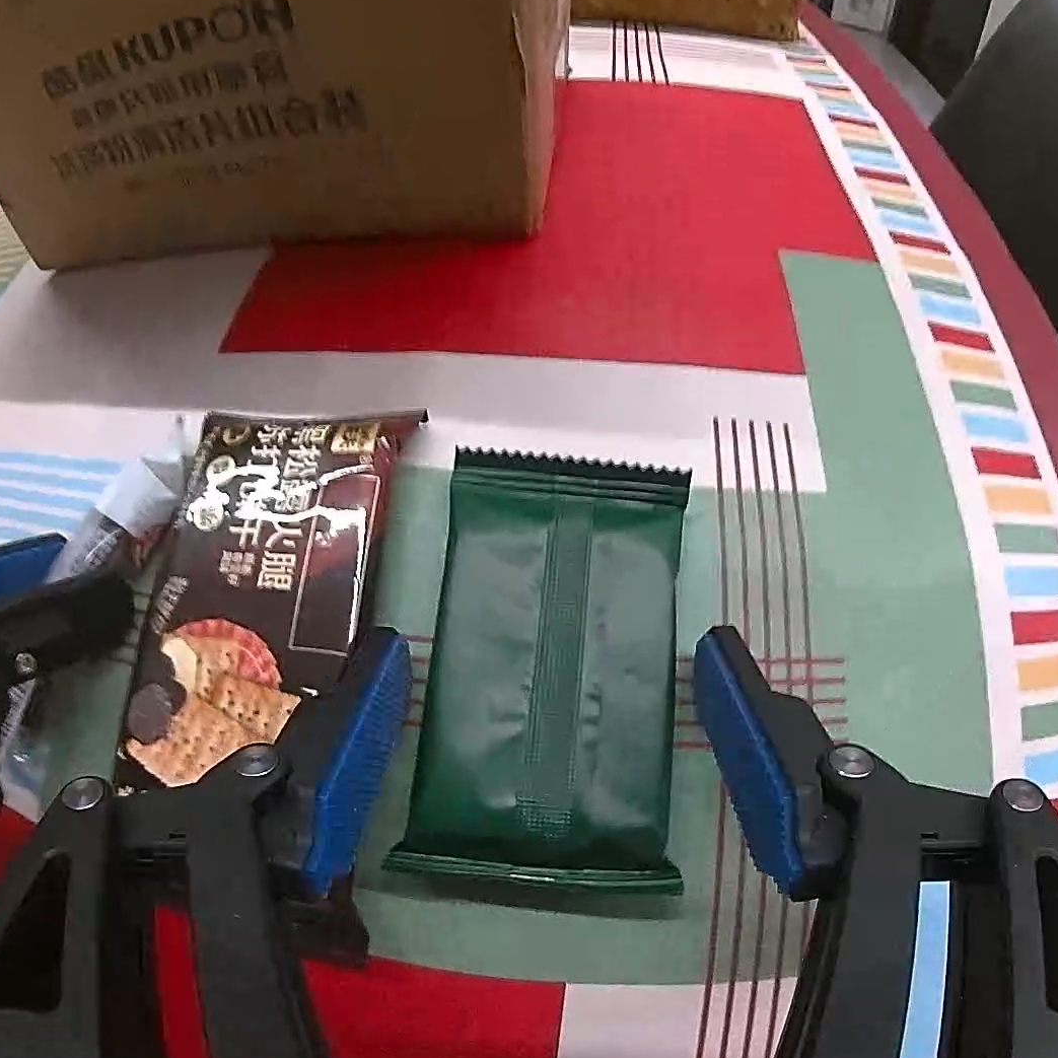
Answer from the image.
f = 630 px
Question: Which horizontal direction in the image must a gripper holding the dark snack bar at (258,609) go to deliver it to the green packet at (545,747), right or left?
Answer: Right

Question: Is a right pan the correct fix for the dark snack bar being off-centre?
Answer: No

Question: Would cropping away the right half of this picture keep the part of the cardboard box at (297,23) in view?
Answer: Yes

